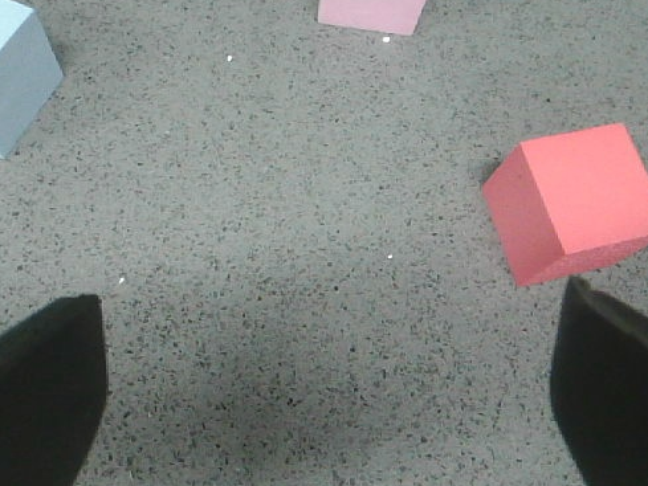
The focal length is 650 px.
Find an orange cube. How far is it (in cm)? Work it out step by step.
Position in the image: (574, 204)
Edge pixels: (497, 228), (646, 174)
Size in pixels = √((646 - 497)² + (228 - 174)²) = 158 px
Physical size ≈ 8.1 cm
Distance from the camera = focal length · physical size / size in pixels = 650 · 8.1 / 158 = 33.3 cm
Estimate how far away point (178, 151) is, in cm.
37.0
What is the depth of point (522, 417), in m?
0.334
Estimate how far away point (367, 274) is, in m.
0.355
